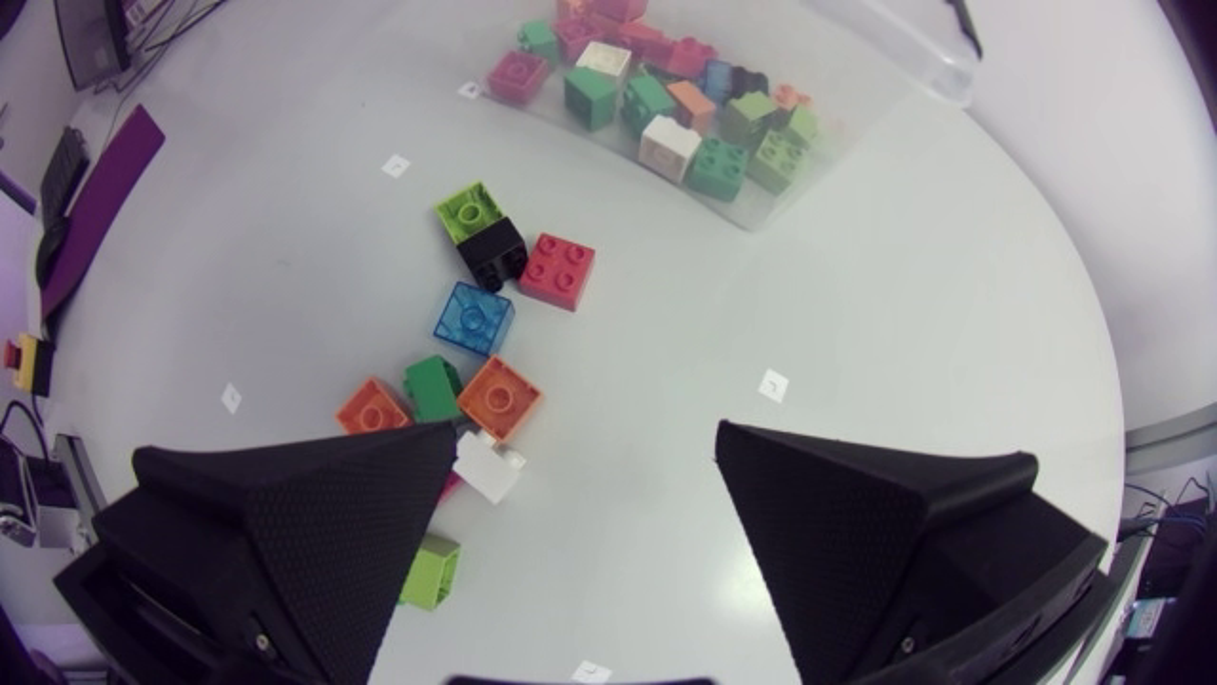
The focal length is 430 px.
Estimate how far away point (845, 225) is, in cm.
26.5
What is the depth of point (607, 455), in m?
0.22
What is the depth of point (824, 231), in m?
0.26
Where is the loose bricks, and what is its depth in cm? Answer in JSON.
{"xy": [499, 396], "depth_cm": 20.6}
